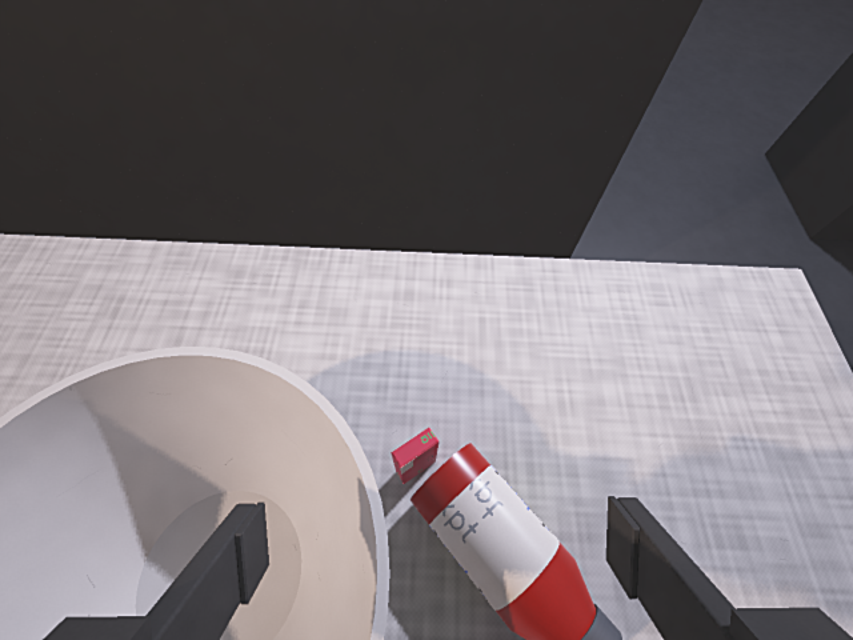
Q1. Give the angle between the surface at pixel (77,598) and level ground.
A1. 54°

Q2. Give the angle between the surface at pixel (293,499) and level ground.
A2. 53°

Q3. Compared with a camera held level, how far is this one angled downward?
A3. 61°

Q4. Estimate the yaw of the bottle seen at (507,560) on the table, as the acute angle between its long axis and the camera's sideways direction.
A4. 49°

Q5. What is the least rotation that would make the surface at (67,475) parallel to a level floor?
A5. 61°

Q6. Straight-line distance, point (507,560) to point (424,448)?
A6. 59 millimetres

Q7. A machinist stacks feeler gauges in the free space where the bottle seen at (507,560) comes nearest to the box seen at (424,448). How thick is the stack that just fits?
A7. 8 millimetres

